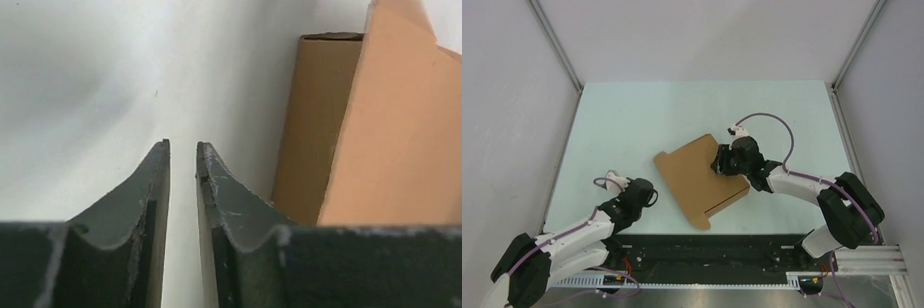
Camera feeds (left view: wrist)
- What's the distance from the claw tips to the paper box at column 416, row 155?
- 13.6 centimeters
